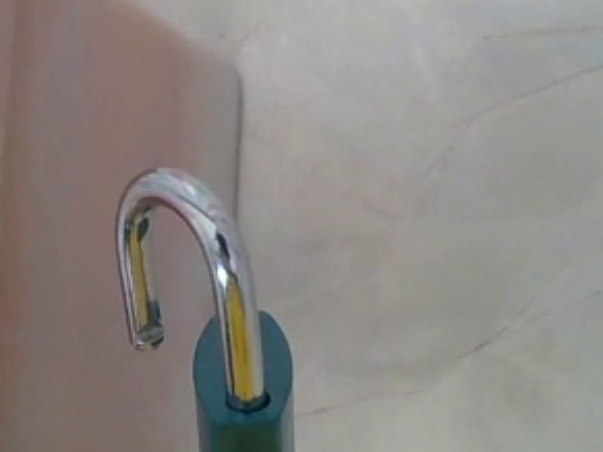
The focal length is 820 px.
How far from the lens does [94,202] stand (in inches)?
5.17

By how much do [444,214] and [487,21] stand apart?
0.039 metres

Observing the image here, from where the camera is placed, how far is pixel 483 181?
0.159 metres

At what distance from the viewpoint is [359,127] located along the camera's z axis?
173 millimetres

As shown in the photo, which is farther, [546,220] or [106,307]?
[546,220]

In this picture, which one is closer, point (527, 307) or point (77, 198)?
point (77, 198)

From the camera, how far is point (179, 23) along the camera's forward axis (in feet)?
0.653

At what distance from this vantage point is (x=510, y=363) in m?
0.152

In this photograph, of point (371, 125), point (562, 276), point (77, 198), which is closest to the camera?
point (77, 198)

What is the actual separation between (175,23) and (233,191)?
49 millimetres

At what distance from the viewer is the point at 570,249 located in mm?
150

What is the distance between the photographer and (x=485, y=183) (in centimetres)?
15.9

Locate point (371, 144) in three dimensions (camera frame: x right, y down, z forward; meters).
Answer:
(0.014, -0.017, 0.171)

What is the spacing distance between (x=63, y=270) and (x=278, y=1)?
0.092m

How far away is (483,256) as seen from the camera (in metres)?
0.157

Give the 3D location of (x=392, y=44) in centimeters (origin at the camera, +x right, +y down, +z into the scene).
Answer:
(1.9, -3.8, 17.3)

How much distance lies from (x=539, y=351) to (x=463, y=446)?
0.074ft

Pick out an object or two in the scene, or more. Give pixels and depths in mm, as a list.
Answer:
- blue-teal padlock (245, 415): 84 mm
